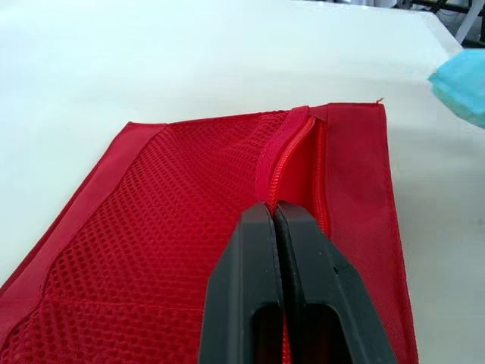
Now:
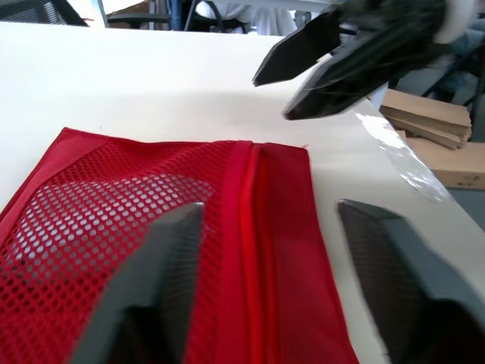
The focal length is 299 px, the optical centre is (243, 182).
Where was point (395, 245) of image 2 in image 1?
on the gripper
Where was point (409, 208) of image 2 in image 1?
out of view
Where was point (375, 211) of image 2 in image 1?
on the gripper
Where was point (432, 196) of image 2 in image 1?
out of view
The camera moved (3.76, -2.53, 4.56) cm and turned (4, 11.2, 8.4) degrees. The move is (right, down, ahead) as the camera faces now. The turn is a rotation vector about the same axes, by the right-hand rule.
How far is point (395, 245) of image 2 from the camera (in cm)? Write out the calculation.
In image 1: it moves with the camera, so can't triangulate
Depth by eye ≈ 7.1 cm
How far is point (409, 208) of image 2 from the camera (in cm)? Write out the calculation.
In image 1: out of view, so can't triangulate
Depth by eye ≈ 20.7 cm
